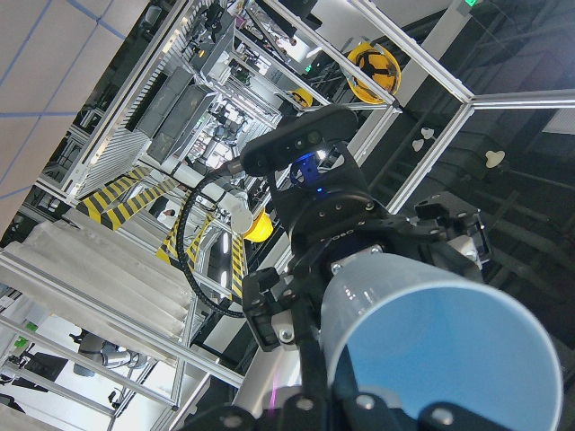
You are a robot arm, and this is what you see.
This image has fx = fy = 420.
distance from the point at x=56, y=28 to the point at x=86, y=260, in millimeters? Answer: 2172mm
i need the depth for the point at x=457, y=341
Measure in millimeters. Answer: 189mm
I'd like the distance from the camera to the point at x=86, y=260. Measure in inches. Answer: 103.4in
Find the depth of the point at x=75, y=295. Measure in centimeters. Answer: 126.9cm
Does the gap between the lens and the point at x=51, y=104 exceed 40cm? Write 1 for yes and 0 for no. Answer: 1
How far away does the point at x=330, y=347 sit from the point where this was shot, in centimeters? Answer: 13.7cm
